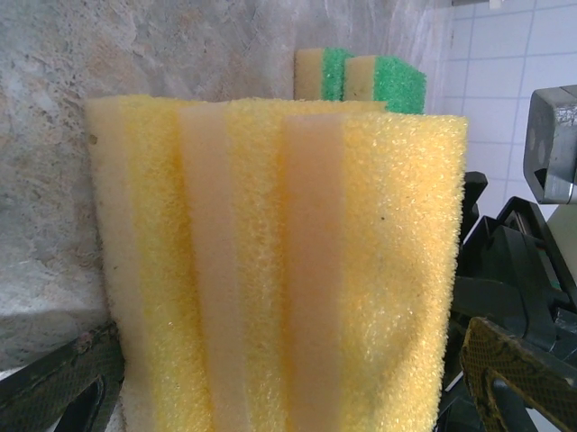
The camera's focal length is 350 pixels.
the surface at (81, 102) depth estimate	3.2 inches
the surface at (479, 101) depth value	24.9 inches
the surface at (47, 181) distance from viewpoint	3.0 inches
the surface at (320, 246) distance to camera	3.0 inches
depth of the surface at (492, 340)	3.2 inches
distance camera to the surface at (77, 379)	3.0 inches
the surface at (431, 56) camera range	17.1 inches
